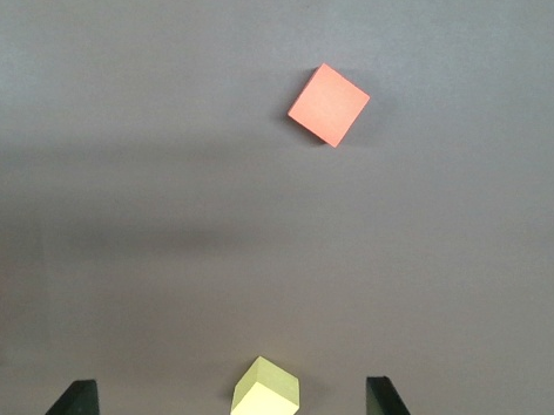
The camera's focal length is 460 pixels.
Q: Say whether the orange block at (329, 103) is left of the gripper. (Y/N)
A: N
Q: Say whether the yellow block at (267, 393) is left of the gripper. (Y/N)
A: N
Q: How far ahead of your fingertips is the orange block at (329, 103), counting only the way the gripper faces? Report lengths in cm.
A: It's 31.4cm.
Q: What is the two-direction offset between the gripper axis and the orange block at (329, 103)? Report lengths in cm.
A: Move the gripper 8.0cm right and 14.2cm up.
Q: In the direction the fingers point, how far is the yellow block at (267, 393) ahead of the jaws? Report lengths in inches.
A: 14.3in ahead.
